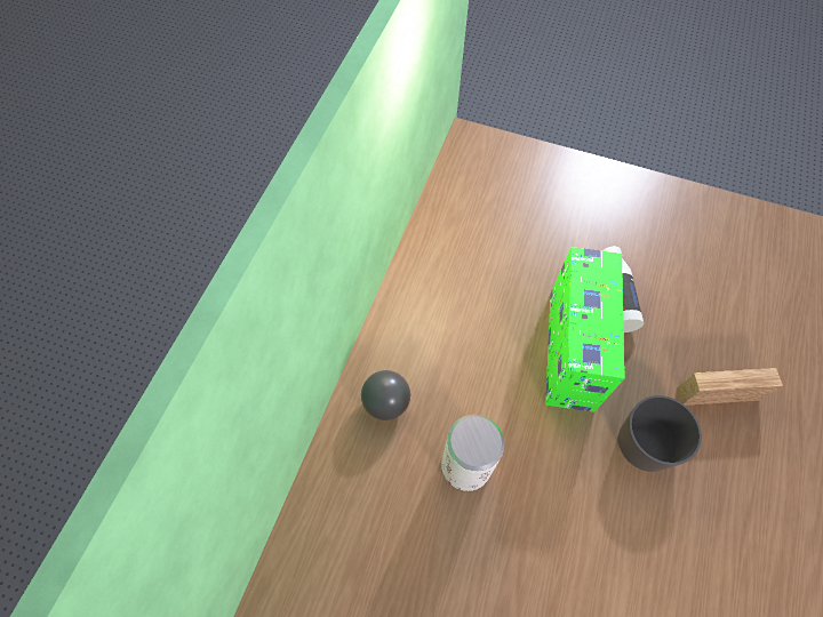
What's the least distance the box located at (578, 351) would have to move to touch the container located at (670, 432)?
roughly 3.3 centimeters
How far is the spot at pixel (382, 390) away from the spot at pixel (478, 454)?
roughly 15.8 centimeters
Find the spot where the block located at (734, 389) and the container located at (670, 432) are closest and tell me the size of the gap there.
roughly 3.5 centimeters
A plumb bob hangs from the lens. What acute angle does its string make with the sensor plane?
roughly 62 degrees
